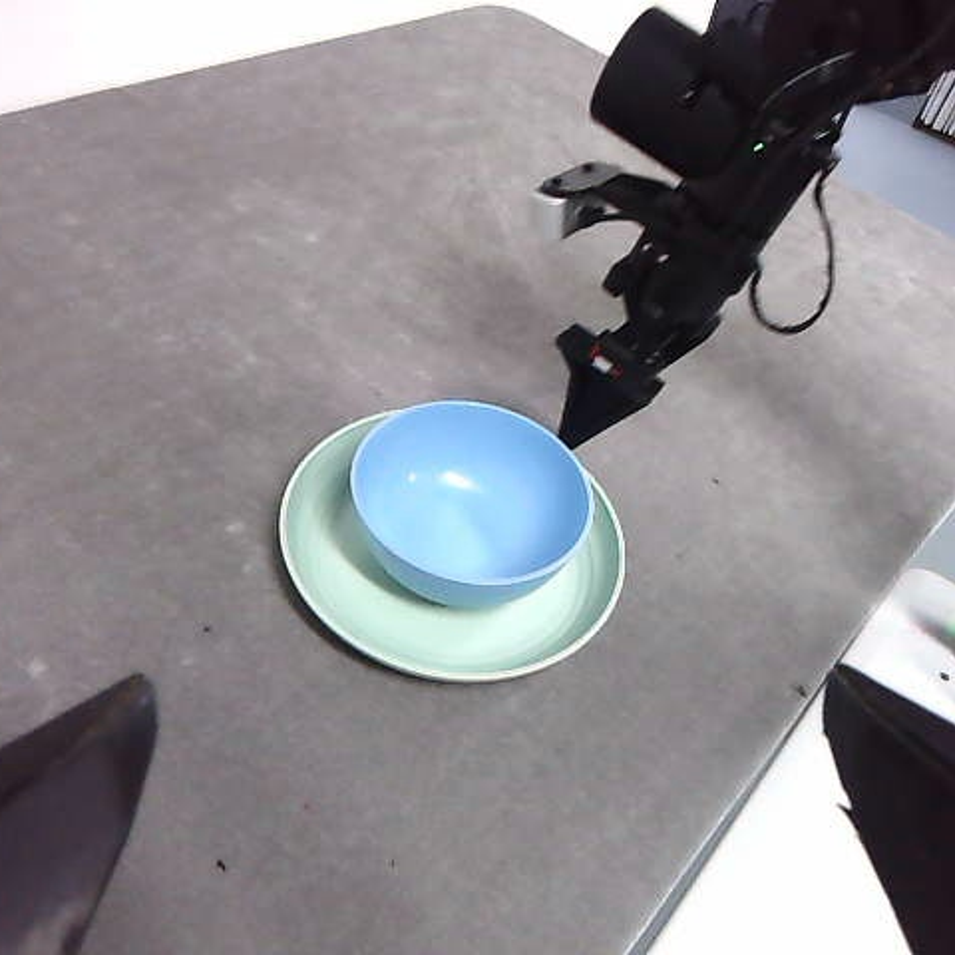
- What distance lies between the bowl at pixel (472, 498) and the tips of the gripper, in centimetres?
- Roughly 43.2 centimetres.
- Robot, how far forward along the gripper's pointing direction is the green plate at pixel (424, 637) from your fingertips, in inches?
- Roughly 12.6 inches.
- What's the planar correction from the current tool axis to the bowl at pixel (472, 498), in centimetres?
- Left by 1.5 centimetres, then down by 13.4 centimetres.
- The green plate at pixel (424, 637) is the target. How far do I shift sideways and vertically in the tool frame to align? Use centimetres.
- Left by 3.9 centimetres, then down by 17.9 centimetres.
